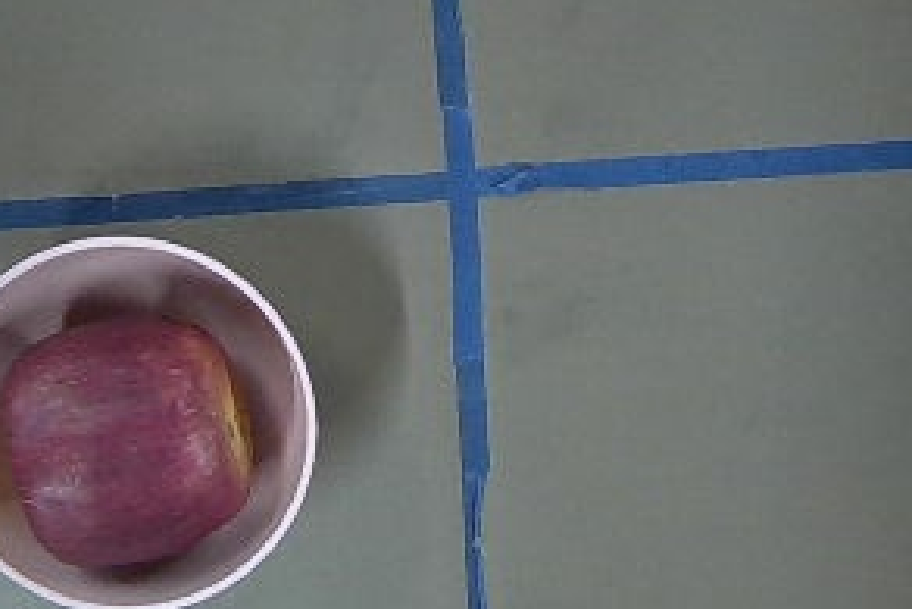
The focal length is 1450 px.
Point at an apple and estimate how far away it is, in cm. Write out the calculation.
Position in the image: (123, 420)
Opposite edges: (89, 324), (167, 558)
Apparent size = √((167 - 89)² + (558 - 324)²) = 247 px
Actual size ≈ 7.7 cm
Distance from the camera = focal length · actual size / apparent size = 1450 · 7.7 / 247 = 45.2 cm
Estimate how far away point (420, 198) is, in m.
0.50
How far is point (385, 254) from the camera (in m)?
0.50
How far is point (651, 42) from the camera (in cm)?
49.2
